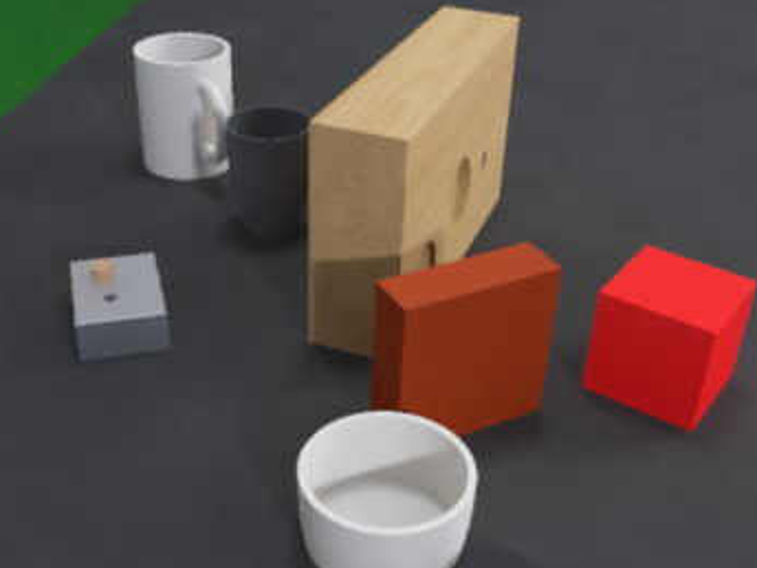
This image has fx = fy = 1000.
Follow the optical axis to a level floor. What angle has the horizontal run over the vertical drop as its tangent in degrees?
~58°

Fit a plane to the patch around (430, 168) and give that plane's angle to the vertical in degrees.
~0°

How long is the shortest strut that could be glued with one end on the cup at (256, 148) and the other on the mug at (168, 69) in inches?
~1.0 in

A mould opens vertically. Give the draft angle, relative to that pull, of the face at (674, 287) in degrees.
~90°

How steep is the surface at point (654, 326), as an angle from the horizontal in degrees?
~89°

